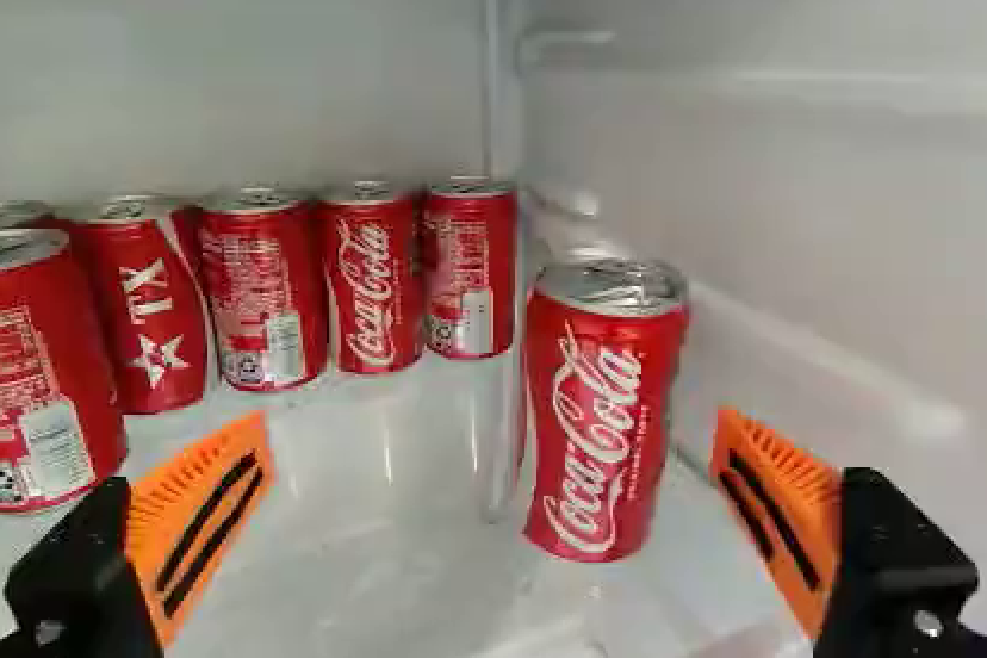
Prompt: Let's figure out how wide the single red can at (606,406) is. Answer in a sentence.
Response: That'd be about 4.4 cm.

Prompt: length the single red can at (606,406) please
Answer in a sentence.
Response: I'd put the single red can at (606,406) at 10.6 cm.

Prompt: The single red can at (606,406) and the shelf at (401,539): which one is nearer to the camera? Tell me briefly.
Response: Should be the single red can.

